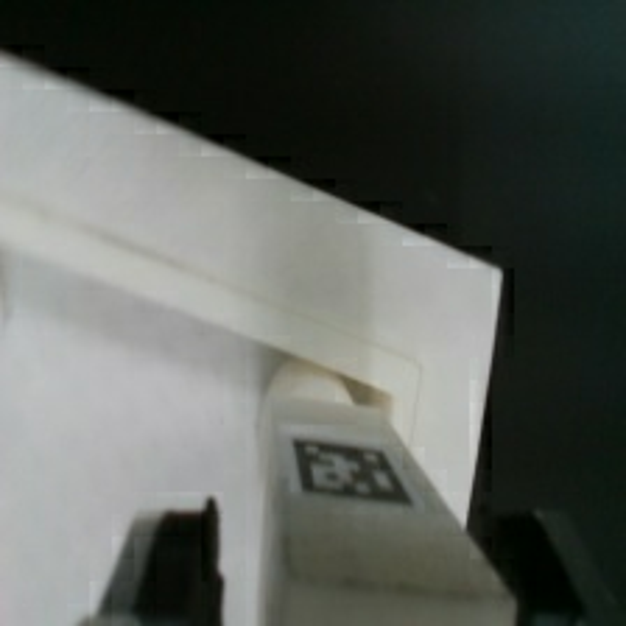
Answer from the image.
From where the picture was taken, pixel (602, 554) is about 175 millimeters away.
Straight-line distance, pixel (283, 202) to pixel (194, 177): 24 millimeters.
The distance between the lens and pixel (194, 177) is 116 millimeters.
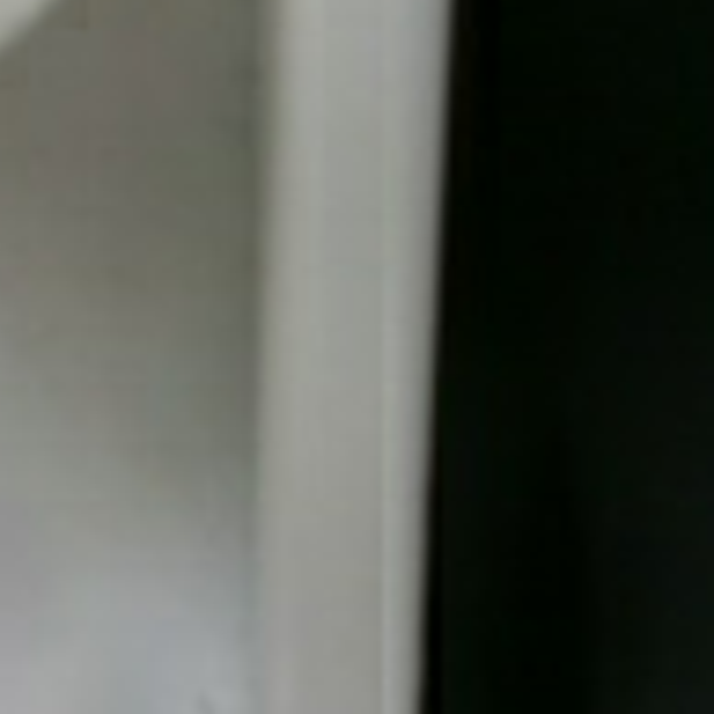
From where the picture was taken, pixel (688, 121) is about 97 millimeters away.
Straight-line distance, pixel (636, 504) to pixel (599, 342): 9 millimeters.
The distance between the lens and pixel (636, 504) is 101 millimeters.
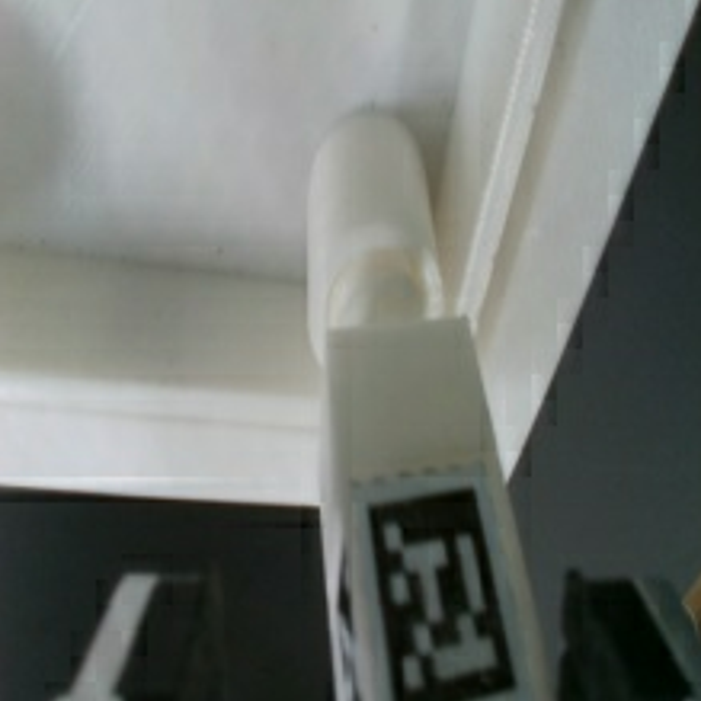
From where the picture was taken, pixel (392, 155) is about 123 millimeters away.
Straight-line distance, pixel (347, 200) to pixel (392, 155): 14 millimeters.
The distance between the lens and pixel (132, 318) is 137 millimeters.
